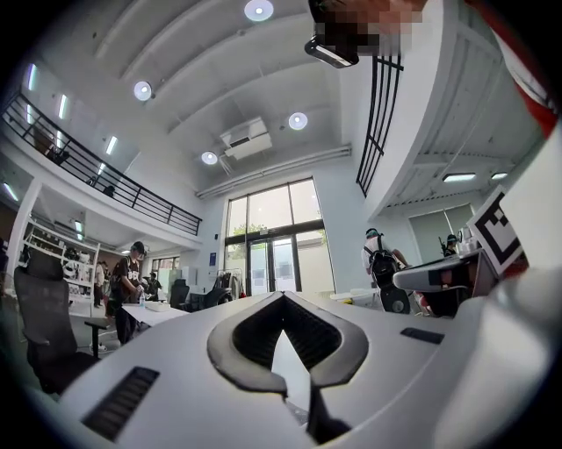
Operator: I'm trying to tell which is farther from the camera, the spot at pixel (284, 210) or the spot at pixel (292, 284).
Robot: The spot at pixel (284, 210)
Operator: Depth-wise, the spot at pixel (362, 124) or the spot at pixel (320, 158): which comes first?
Robot: The spot at pixel (362, 124)
Operator: Guess how far the spot at pixel (165, 220) is from the lens.
Robot: Around 3.82 metres
Operator: Depth of the spot at pixel (333, 217) from the viewer?
Robot: Around 3.81 metres
Operator: What's the range from the camera to the spot at pixel (316, 227)?
Robot: Around 4.05 metres
Operator: how far between the spot at pixel (320, 158) and the spot at pixel (284, 210)
Robot: Around 2.21 metres
